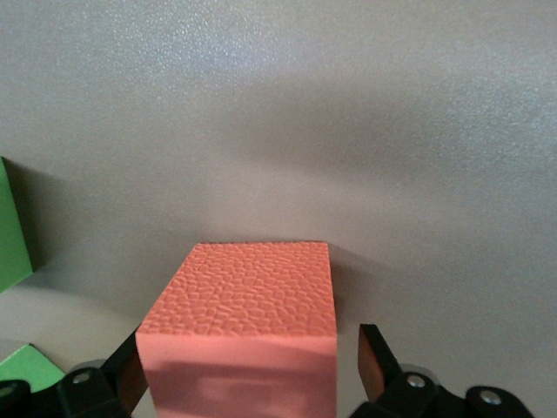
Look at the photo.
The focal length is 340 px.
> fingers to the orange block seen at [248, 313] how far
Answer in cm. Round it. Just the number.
7
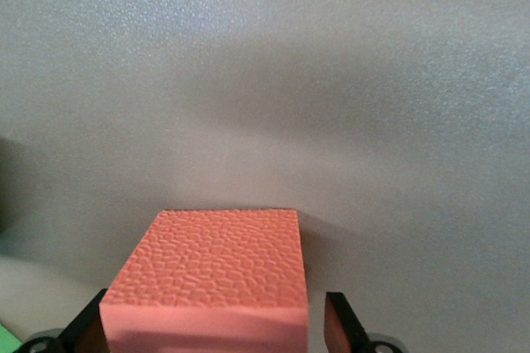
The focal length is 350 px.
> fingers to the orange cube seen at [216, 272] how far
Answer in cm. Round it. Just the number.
6
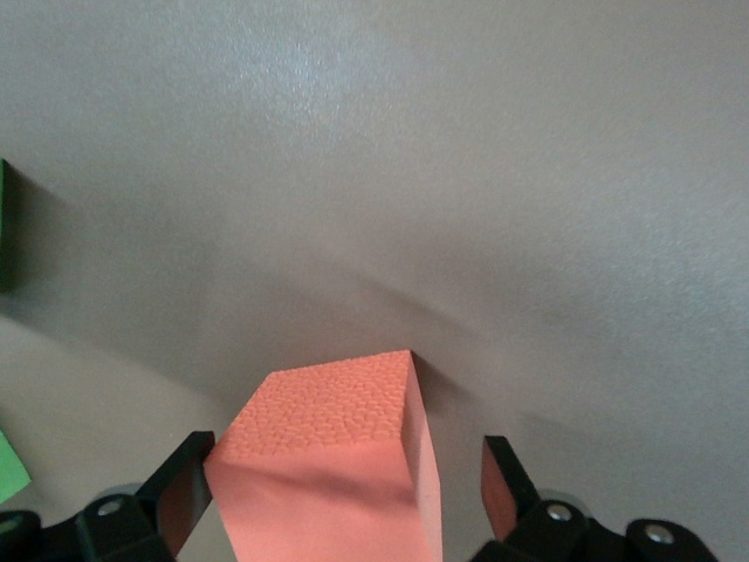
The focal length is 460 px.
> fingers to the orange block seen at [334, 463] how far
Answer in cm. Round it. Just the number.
4
